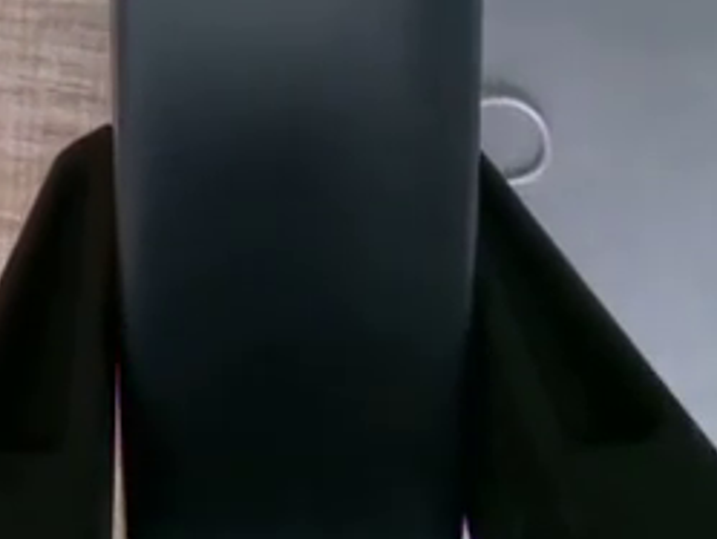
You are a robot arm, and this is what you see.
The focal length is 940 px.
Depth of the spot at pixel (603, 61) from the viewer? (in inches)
That's 37.6 in.

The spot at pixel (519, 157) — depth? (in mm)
About 947 mm.

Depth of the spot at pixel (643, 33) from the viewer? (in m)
Close to 0.961 m.

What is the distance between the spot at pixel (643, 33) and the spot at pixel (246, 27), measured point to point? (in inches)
Somewhere around 37.1 in.

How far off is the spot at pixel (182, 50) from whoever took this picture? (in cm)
Estimated at 8.5 cm.

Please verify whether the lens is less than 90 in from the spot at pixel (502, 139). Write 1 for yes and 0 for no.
1

